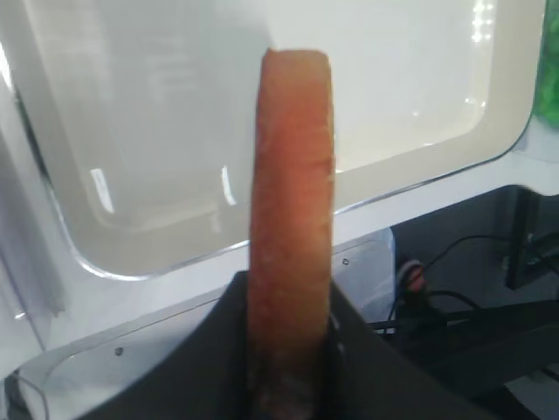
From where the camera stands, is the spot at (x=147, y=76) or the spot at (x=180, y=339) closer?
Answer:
spot at (x=147, y=76)
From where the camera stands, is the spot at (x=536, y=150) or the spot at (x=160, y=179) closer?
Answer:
spot at (x=160, y=179)
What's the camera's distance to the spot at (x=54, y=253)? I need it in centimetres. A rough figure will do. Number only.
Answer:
18
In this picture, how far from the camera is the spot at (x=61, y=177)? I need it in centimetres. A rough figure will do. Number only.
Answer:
17
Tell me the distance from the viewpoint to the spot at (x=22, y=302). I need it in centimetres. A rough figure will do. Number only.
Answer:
19
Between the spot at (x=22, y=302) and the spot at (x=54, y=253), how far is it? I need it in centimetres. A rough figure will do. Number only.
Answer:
3
